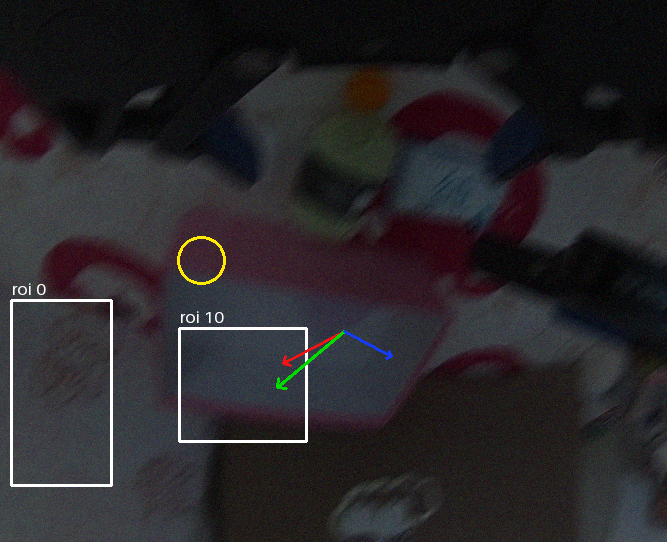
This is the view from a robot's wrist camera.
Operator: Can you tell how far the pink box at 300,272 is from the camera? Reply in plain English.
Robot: About 362 mm from the camera.
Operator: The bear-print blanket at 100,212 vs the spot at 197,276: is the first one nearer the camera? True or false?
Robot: True.
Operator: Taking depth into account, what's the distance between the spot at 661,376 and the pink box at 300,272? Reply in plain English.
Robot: 598 mm
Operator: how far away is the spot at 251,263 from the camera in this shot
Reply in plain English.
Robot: About 349 mm.
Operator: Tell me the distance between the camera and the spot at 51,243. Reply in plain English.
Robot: Roughly 397 mm from the viewpoint.
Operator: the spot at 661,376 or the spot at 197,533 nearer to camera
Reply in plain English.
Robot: That's the spot at 197,533.
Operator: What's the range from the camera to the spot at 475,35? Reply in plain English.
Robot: About 51 mm from the camera.
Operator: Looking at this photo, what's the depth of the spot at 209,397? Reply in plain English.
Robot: 446 mm, roughly.
